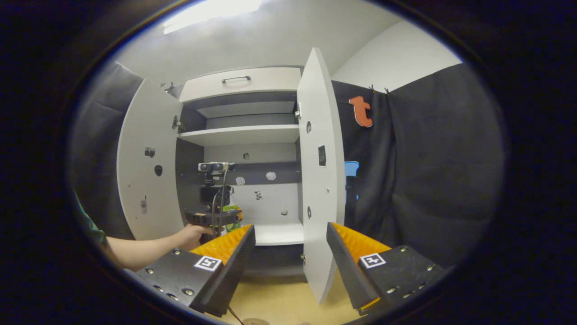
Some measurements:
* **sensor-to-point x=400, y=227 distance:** 77.9 cm
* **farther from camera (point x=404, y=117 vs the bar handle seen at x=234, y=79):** point x=404, y=117
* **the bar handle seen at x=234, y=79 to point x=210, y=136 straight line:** 27.1 cm
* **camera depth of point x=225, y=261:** 7.1 cm
